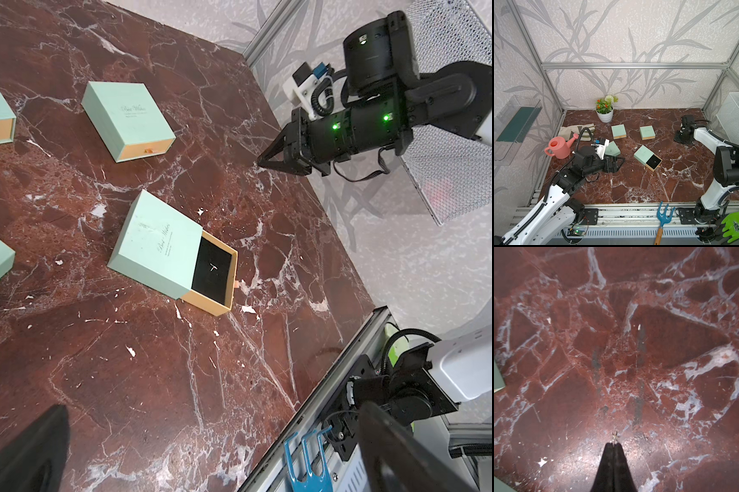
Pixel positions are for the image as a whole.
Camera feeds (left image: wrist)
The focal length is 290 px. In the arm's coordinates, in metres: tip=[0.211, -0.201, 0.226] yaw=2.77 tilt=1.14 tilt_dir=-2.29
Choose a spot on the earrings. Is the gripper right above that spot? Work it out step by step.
Earrings: pixel (213, 267)
Going straight down, the gripper lands at: (60, 437)
Gap right in the image ≈ 0.139 m
Gap up in the image ≈ 0.186 m
Image right, in the arm's axes = (cos(yaw), sin(yaw)) = (cos(2.77), sin(2.77)) = (-0.932, 0.363)
Image up, in the arm's axes = (-sin(yaw), cos(yaw)) = (-0.363, -0.932)
Move = gap right × image right + gap up × image up = 0.139 × (-0.932, 0.363) + 0.186 × (-0.363, -0.932) = (-0.197, -0.123) m
New position = tip + move = (0.211, -0.201) + (-0.197, -0.123) = (0.014, -0.324) m
Length of the move = √((-0.197)² + (-0.123)²) = 0.232 m
Lined up (within 0.02 m)? 0.232 ≥ 0.02, so no
